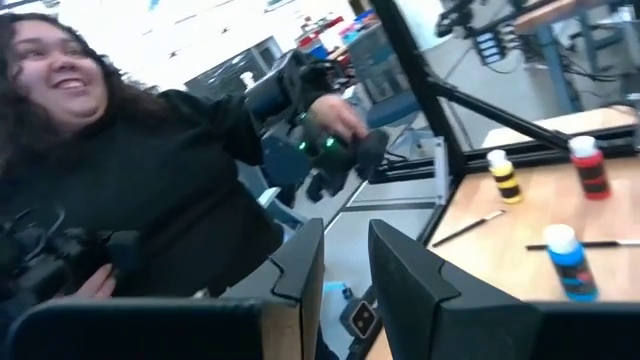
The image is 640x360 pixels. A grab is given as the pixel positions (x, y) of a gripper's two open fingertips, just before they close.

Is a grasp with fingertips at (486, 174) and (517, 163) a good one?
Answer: Yes

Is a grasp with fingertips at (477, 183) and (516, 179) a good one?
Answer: No

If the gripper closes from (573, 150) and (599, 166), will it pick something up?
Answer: Yes

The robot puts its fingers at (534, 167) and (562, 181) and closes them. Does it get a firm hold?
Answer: No

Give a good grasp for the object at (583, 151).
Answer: [[565, 168], [608, 147]]

